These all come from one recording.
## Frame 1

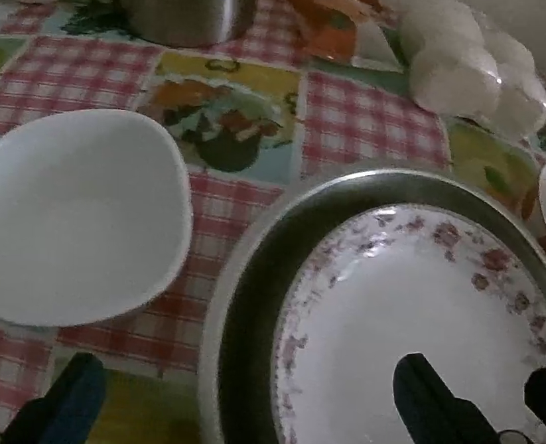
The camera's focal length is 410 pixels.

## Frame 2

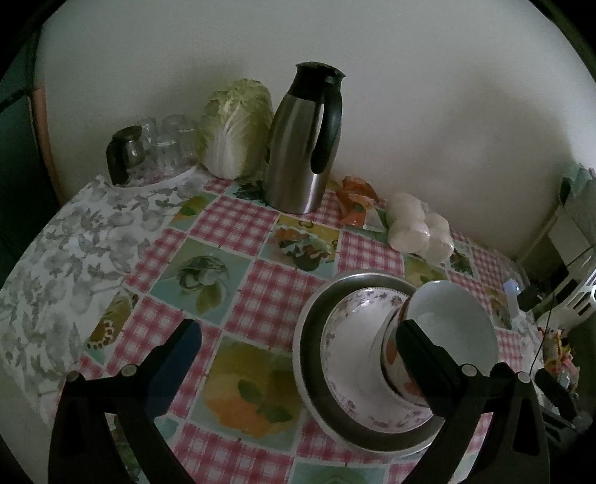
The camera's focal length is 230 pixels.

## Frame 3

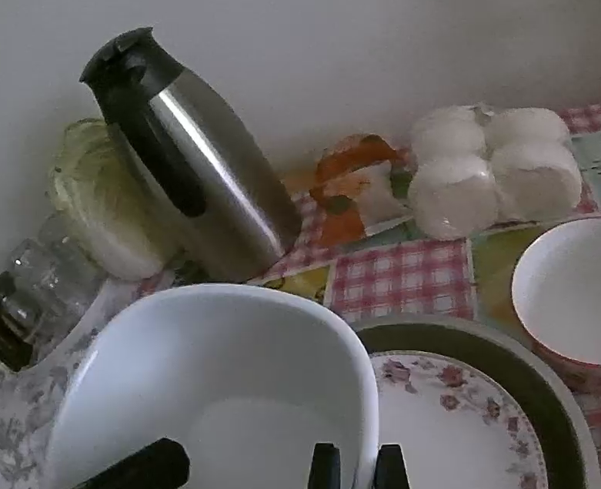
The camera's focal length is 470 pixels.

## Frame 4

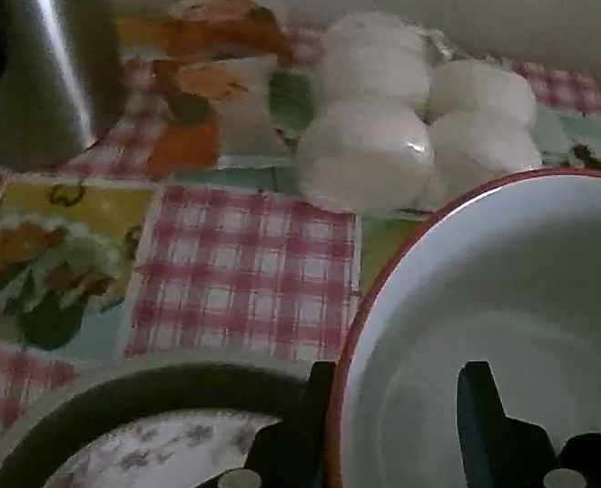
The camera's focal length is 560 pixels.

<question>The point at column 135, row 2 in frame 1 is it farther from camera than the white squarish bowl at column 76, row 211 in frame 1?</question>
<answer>Yes</answer>
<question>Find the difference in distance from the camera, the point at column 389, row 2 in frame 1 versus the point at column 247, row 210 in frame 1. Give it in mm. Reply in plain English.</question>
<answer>The gap is 200 millimeters.</answer>
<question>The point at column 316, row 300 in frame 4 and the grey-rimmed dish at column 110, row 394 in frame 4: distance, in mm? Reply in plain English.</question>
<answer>Just about 133 millimeters.</answer>
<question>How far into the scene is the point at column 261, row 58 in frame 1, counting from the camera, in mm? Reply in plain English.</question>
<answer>The camera is 327 millimeters from the point at column 261, row 58 in frame 1.</answer>
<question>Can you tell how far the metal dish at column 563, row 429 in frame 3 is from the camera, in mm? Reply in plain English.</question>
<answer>I'd estimate 196 millimeters.</answer>
